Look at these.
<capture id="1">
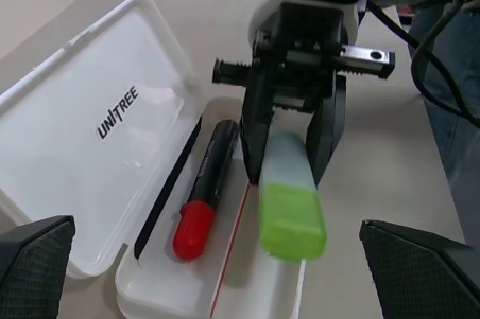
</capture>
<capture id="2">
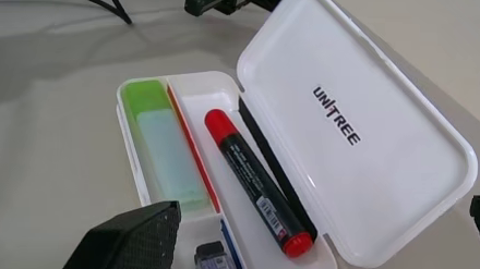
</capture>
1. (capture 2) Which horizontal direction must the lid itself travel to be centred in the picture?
left
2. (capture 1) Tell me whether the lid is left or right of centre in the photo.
left
